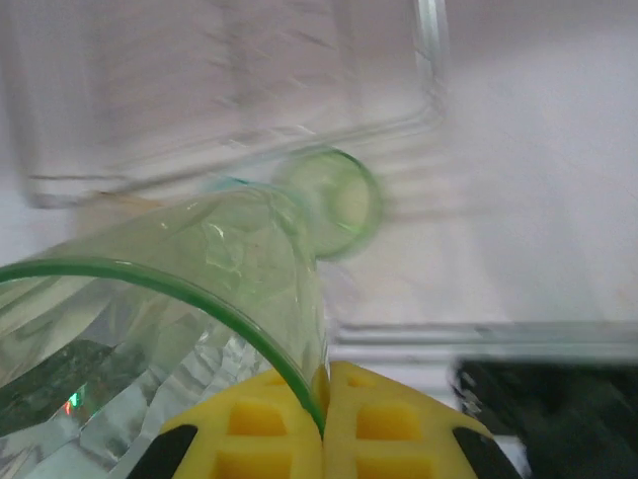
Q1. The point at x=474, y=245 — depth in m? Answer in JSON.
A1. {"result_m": 0.348}

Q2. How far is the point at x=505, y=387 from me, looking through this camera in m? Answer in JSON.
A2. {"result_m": 0.347}

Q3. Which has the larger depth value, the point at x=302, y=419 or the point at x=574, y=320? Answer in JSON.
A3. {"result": "point at x=574, y=320"}

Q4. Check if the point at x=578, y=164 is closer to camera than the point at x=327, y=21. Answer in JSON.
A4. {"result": true}

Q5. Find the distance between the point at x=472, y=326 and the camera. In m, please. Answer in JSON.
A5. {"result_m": 0.356}

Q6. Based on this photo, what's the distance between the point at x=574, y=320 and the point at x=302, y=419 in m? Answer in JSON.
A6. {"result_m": 0.338}

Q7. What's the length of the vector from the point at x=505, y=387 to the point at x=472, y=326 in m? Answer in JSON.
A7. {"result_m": 0.059}

